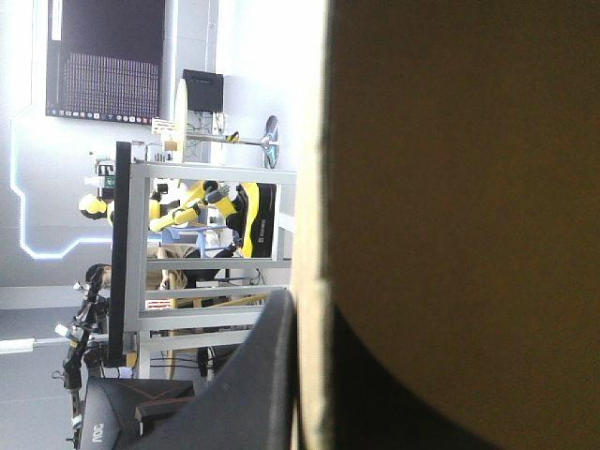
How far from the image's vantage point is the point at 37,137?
3944mm

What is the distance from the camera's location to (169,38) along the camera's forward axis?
4190 millimetres

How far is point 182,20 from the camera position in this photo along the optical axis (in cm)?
421.3

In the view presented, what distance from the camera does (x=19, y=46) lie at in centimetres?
384.1

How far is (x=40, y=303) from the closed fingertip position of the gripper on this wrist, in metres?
4.620

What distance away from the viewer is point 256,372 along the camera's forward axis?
0.260ft

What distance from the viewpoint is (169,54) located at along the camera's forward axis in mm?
4200

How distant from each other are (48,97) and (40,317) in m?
1.857

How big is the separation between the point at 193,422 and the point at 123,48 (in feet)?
14.780

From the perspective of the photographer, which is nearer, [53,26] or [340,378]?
[340,378]

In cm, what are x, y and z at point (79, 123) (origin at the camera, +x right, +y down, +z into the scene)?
(-187.1, -68.0, 403.3)

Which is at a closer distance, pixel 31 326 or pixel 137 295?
pixel 137 295

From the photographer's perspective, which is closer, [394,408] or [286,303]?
[394,408]

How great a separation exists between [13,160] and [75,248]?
0.887 m

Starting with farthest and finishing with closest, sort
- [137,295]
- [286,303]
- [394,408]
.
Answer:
[137,295], [286,303], [394,408]

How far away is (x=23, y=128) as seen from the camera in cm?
390.9

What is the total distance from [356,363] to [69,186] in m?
4.433

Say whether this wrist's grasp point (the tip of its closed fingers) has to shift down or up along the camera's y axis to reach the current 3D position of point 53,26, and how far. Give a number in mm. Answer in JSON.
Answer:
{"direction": "up", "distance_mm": 1494}

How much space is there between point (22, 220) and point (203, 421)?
4.529m

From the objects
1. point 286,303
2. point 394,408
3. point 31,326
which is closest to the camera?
point 394,408

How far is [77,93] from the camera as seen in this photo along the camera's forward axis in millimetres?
4004

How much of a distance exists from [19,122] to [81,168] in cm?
59.1

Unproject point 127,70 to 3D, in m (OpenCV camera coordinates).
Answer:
(-1.481, -1.158, 4.114)

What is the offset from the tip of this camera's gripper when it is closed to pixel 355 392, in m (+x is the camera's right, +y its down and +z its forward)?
(0.008, -0.002, -0.048)

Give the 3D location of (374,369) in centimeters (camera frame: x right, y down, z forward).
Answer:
(1.3, 2.9, 7.9)

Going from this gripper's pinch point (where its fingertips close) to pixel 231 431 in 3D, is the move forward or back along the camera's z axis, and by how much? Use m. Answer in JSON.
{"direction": "back", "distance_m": 0.059}

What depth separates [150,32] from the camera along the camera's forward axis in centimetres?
413.7
